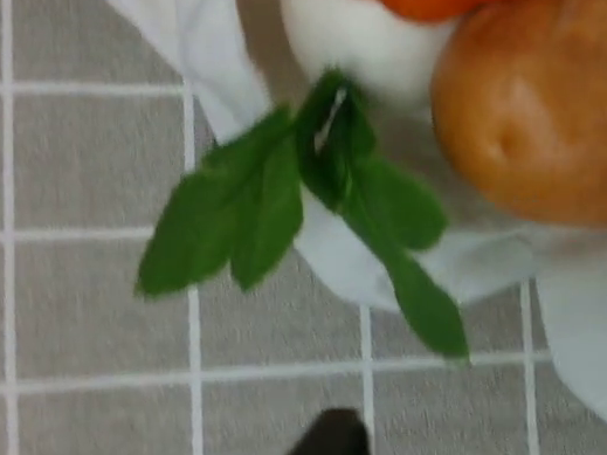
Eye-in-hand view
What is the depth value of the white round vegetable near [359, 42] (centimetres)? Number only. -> 24.0
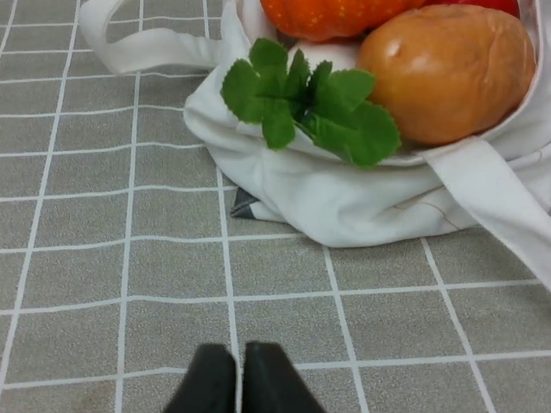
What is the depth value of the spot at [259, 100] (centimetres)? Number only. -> 28.9
